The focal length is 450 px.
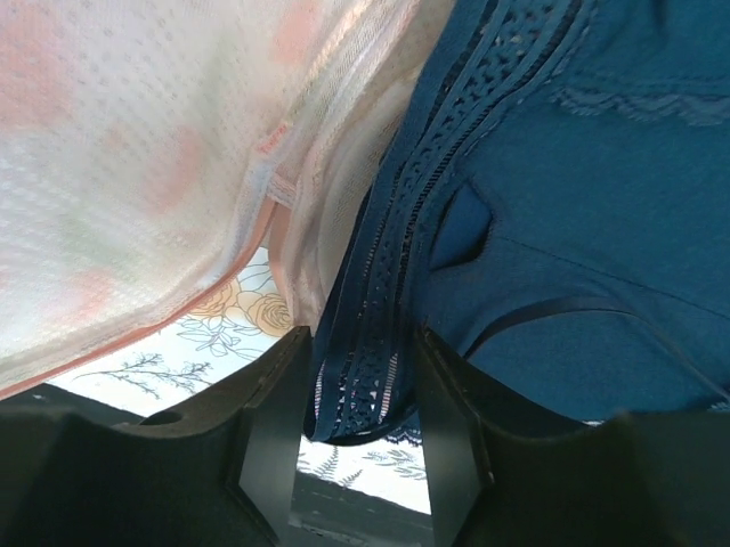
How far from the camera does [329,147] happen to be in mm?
142

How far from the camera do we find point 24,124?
167mm

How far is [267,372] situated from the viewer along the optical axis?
10.2 cm

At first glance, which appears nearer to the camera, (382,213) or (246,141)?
(382,213)

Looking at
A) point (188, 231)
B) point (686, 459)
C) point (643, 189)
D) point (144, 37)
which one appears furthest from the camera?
point (188, 231)

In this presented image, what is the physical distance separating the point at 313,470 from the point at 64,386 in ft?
0.51

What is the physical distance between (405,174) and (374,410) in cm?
8.4

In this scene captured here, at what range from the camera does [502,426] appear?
0.225ft

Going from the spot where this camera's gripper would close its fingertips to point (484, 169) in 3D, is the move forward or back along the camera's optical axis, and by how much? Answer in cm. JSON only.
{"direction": "back", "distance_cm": 2.0}

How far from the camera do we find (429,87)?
10.7 centimetres

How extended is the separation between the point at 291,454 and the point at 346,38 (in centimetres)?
12.1

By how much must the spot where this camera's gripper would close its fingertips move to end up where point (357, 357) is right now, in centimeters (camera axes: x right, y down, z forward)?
(-0.1, 0.7, 0.1)

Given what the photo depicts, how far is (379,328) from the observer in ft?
0.48

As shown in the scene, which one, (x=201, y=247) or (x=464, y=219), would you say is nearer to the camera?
(x=464, y=219)

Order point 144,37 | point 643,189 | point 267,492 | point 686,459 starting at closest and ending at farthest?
point 686,459 < point 267,492 < point 643,189 < point 144,37

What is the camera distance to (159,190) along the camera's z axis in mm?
179

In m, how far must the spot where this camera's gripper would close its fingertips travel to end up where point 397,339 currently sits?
0.01

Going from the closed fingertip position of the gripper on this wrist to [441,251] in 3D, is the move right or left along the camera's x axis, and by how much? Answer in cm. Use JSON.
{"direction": "right", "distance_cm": 2.6}

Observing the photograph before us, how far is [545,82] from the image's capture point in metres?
0.11

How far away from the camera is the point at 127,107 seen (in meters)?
0.16

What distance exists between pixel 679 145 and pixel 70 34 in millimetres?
190

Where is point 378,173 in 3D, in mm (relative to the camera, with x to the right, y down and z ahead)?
(3, -29, 122)

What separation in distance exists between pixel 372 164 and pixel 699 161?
0.09 meters

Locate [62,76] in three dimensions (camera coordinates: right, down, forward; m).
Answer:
(-0.107, -0.071, 0.156)

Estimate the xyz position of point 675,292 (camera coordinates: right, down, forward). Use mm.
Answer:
(98, 4, 139)

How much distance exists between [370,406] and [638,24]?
0.434 feet
